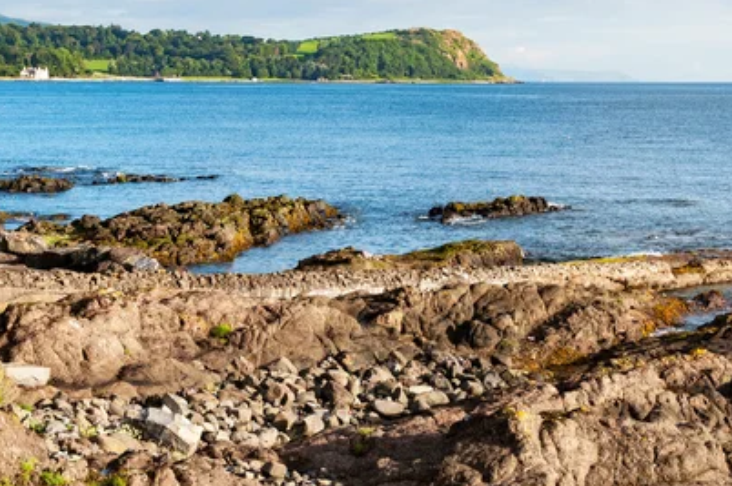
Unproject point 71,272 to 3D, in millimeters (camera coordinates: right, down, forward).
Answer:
(-8927, 877, 32354)

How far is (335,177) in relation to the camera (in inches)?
2941

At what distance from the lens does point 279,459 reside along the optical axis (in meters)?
18.7

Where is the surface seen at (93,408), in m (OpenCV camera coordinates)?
(-5.17, 3.14, 20.34)

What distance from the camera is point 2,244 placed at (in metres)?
37.0

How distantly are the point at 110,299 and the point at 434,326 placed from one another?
28.5ft

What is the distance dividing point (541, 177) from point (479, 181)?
486 cm

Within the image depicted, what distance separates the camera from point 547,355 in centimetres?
2856

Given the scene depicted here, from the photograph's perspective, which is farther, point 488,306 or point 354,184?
point 354,184

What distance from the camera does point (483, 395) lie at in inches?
915

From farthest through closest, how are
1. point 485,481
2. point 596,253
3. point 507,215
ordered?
point 507,215 > point 596,253 > point 485,481

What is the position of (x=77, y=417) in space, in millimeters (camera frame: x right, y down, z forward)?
(-5242, 3170, 19472)

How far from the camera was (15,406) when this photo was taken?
59.4 feet

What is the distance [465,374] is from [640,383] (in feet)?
18.5

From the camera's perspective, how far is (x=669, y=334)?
31.1 metres

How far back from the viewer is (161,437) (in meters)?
19.0

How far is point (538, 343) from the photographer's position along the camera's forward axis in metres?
29.0

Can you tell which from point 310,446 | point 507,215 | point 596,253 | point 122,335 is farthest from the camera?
point 507,215

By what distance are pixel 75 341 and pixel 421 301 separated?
9966 millimetres

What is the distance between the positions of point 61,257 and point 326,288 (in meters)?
10.3

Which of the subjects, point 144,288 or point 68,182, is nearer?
point 144,288

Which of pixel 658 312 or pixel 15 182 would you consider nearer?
pixel 658 312

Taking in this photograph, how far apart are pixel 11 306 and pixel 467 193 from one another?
44.6 metres
